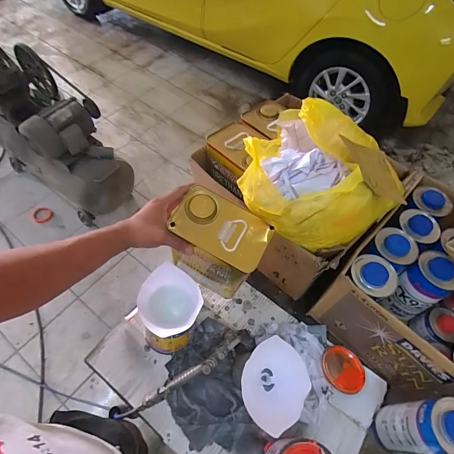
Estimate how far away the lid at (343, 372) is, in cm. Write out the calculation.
Edges: (342, 346), (342, 393)
Actual size ≈ 9.7 cm
Apparent size = 393 - 346 = 47 px
Focal length ≈ 310 px
Depth = focal length × actual size / apparent size = 310 × 9.7 / 47 = 64.0 cm
